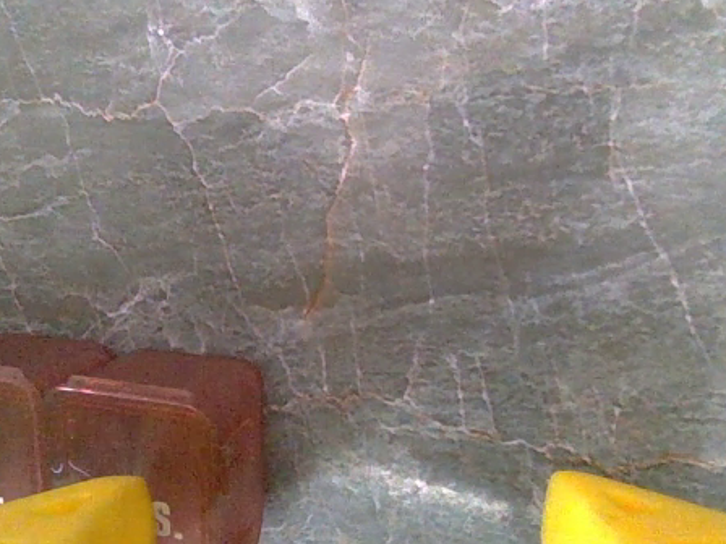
Operator: depth from camera for the surface at (663, 89)
Use centimeters.
Robot: 8.7
Operator: How far is the surface at (543, 153) from the surface at (449, 454), in centimeters?
Robot: 5.0
Operator: I'd like the distance from the camera to the surface at (543, 153). Use centimeters.
Robot: 9.2
